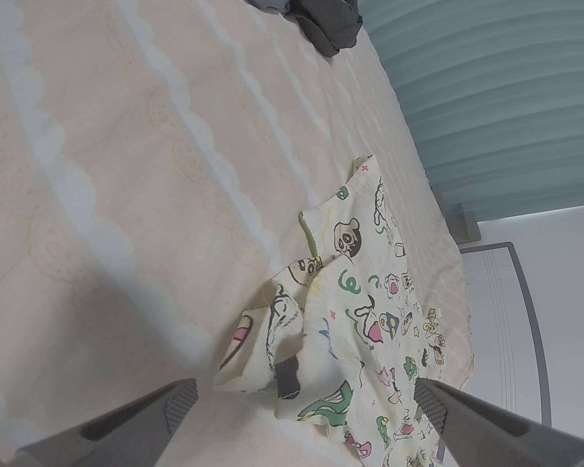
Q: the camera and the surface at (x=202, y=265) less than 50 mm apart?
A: no
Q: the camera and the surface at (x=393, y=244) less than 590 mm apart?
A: yes
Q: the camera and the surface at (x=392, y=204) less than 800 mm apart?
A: yes
